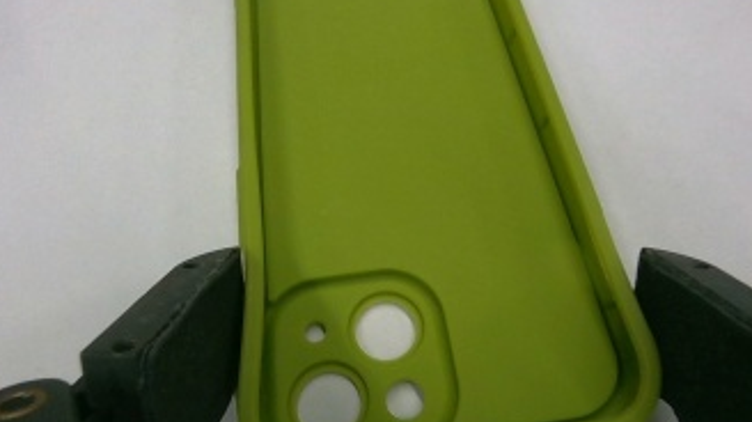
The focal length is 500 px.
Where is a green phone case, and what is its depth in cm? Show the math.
Location: (418, 205)
Opposite edges: (240, 230), (605, 228)
Size in the image = √((605 - 240)² + (230 - 228)²) = 365 px
Real size ≈ 6.9 cm
Distance from the camera = focal length · real size / size in the image = 500 · 6.9 / 365 = 9.5 cm
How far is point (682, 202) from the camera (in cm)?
11.7
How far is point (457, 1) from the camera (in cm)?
14.0
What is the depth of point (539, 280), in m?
0.10
